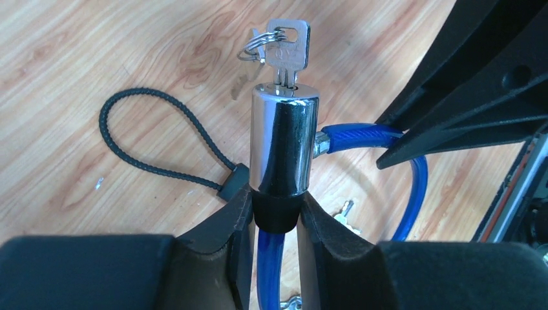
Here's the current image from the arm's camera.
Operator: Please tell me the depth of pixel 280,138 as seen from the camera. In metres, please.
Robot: About 0.103 metres.
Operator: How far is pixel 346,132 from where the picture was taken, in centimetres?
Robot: About 13.0 centimetres.
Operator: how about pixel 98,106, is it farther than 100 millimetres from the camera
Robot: Yes.
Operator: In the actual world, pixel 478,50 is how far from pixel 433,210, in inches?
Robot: About 9.7 inches.
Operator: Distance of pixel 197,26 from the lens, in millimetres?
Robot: About 236 millimetres.
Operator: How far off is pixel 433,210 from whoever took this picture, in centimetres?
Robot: About 32.5 centimetres.
